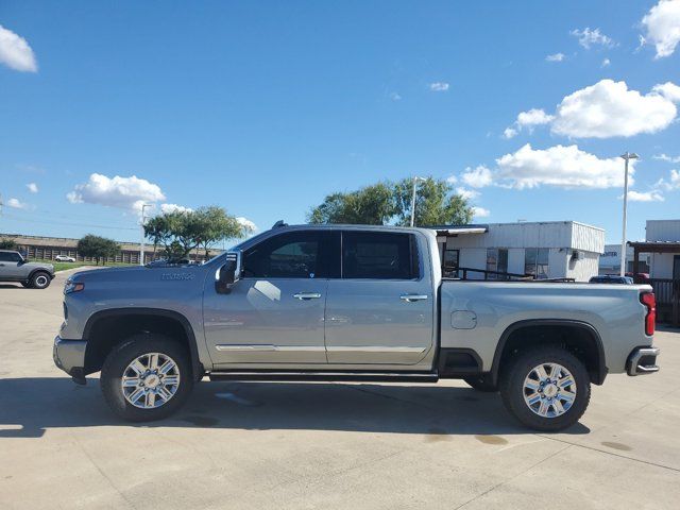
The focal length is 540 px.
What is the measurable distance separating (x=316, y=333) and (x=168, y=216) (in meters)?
66.4

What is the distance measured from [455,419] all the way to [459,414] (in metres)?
0.19

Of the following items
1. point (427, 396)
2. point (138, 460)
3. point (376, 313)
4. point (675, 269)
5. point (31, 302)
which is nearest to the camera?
point (138, 460)

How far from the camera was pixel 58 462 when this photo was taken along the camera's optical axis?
402 centimetres

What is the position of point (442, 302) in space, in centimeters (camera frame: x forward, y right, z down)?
(498, 95, 44)

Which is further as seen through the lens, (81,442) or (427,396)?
(427,396)

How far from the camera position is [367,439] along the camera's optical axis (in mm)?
4738

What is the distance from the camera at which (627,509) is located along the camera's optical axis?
3506mm

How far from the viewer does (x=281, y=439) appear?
4672 mm

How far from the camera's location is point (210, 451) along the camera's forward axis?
434 centimetres

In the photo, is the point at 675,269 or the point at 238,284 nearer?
the point at 238,284

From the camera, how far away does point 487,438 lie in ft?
16.0

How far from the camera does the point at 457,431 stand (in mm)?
5051

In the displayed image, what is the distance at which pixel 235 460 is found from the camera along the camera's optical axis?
4.15 m

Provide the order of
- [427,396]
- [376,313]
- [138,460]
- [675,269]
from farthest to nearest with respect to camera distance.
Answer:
1. [675,269]
2. [427,396]
3. [376,313]
4. [138,460]

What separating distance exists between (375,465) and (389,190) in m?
42.8

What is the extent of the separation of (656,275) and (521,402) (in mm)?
20018

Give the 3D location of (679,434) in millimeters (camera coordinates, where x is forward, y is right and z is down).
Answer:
(5312, 3371, 1778)

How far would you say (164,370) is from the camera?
4.97 meters

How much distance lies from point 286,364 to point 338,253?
1170mm

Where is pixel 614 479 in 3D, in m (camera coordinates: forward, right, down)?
(4.00, 2.06, 1.68)

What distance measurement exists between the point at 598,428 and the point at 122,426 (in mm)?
4599
